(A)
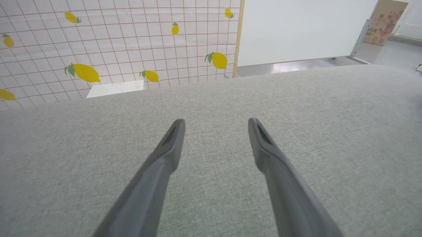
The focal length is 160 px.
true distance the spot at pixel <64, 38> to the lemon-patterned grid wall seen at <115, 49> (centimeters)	17.0
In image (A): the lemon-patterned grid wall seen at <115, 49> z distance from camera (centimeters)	64.1
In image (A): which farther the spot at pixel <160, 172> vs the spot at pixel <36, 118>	spot at pixel <36, 118>
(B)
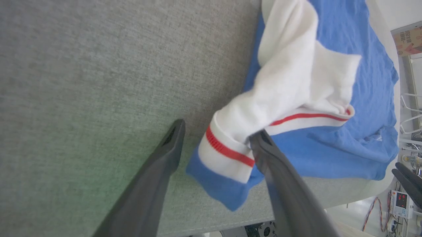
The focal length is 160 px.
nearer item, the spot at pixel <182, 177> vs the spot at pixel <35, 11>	spot at pixel <35, 11>
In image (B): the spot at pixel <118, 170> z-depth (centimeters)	8.8
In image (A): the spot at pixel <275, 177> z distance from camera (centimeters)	6.8
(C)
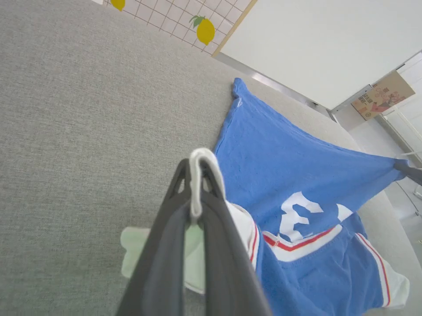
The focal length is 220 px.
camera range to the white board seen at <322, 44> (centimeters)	117.2
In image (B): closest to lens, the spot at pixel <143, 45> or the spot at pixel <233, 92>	spot at pixel <143, 45>
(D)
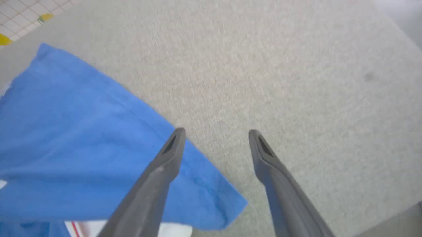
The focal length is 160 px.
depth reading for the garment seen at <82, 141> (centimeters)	17.1
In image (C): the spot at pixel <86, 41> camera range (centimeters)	21.9
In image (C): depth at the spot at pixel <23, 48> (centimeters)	16.9
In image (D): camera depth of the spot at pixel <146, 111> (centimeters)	17.1
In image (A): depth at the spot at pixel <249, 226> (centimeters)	11.3
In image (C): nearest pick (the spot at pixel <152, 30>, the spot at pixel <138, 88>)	spot at pixel <138, 88>
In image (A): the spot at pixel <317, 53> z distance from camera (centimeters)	120.9
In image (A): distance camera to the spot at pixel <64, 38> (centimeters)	56.5
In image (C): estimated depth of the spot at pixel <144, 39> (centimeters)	28.9
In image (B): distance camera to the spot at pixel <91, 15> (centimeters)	7.4
